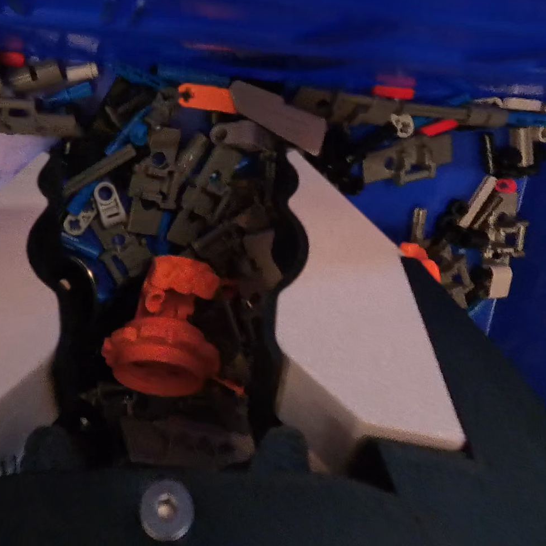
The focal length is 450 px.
In this picture, how far from the camera is pixel column 207, row 256 in millimeters?

Somewhere near 158 millimetres.

Which lies at the greater depth: pixel column 73, row 501 or pixel column 185, row 294?

It would be pixel column 185, row 294.

is the camera less than 50 millimetres away from pixel column 178, row 45

No.

